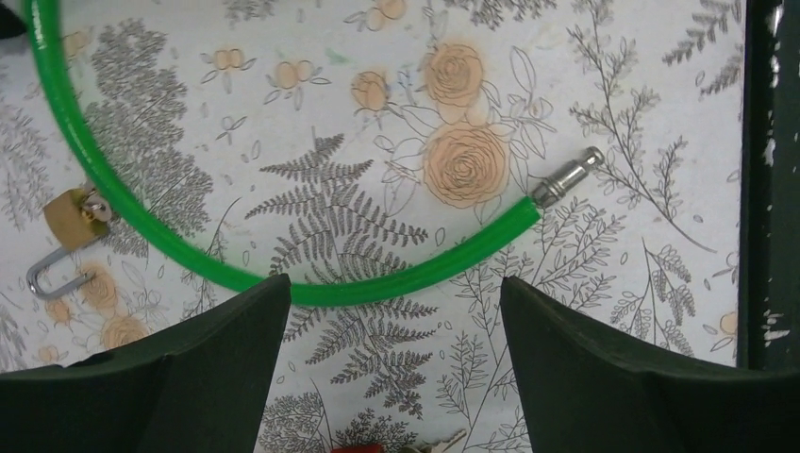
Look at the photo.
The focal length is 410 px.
What's the range from the camera to the brass padlock at (x=78, y=211)?
about 23.0 centimetres

Would lining up on the brass padlock at (x=78, y=211) mean heading right? True or false?
false

